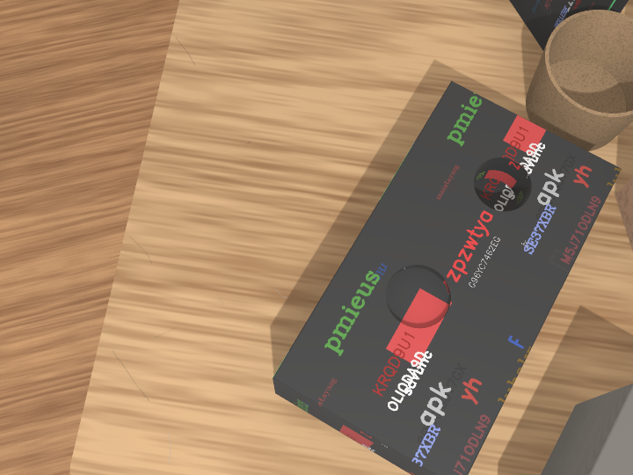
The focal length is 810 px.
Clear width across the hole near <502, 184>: 2.7 cm
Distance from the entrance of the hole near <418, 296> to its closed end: 0.5 cm
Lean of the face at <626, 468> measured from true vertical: 90°
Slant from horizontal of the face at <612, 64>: 86°
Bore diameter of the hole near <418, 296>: 2.9 cm
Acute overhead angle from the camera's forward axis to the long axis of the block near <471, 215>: 26°
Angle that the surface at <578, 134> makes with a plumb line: 4°
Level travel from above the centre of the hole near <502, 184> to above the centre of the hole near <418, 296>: 6.8 cm
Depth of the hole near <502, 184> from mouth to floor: 2.5 cm
